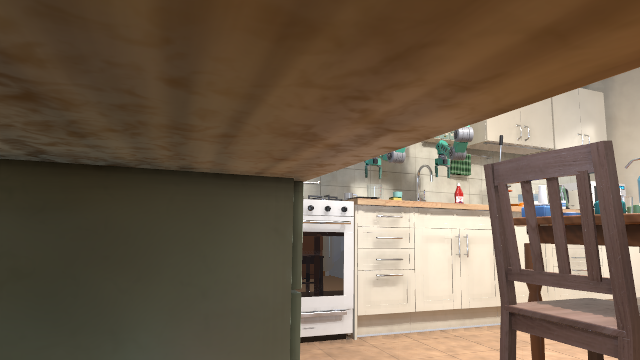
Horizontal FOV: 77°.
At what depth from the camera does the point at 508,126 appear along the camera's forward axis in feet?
11.92

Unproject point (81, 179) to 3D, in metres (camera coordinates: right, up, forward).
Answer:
(-0.299, 0.001, 0.507)

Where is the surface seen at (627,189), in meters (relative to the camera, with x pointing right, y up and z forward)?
(3.024, -0.093, 3.980)

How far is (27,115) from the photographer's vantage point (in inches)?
11.63

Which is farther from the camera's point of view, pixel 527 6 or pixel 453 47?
pixel 453 47

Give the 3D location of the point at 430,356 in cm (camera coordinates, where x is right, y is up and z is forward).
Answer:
(62.0, -99.1, 227.2)

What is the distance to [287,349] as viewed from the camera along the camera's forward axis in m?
0.58

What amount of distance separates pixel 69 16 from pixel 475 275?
3212 millimetres

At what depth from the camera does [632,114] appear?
398.0cm

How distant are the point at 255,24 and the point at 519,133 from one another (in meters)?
3.98

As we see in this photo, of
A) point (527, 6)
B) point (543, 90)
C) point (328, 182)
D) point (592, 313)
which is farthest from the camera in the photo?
point (328, 182)

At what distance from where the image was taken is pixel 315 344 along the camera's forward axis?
2480 mm

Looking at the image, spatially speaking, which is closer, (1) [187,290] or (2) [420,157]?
(1) [187,290]

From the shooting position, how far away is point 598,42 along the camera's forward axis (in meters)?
0.17

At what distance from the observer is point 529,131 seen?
3.66 metres

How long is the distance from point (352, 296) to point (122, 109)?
2.47 meters

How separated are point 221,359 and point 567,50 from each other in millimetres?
528

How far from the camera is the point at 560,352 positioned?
94.17 inches

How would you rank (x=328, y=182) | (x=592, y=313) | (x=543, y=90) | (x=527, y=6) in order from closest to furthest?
1. (x=527, y=6)
2. (x=543, y=90)
3. (x=592, y=313)
4. (x=328, y=182)

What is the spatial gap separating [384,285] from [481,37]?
8.846ft

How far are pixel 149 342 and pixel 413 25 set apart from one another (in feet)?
1.68

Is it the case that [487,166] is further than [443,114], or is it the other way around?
[487,166]

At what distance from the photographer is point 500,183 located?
1316 mm
